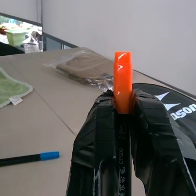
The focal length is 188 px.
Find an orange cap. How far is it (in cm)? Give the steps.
Pixel: (122, 79)
Opposite edges: (123, 52), (123, 113)
Size in pixels = 113 - 52 = 61 px
True size ≈ 3.2 cm
Distance = focal length * true size / size in pixels = 188 * 3.2 / 61 = 9.9 cm
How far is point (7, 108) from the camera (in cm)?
43.7
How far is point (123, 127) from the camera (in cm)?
8.6
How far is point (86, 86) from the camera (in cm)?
57.8
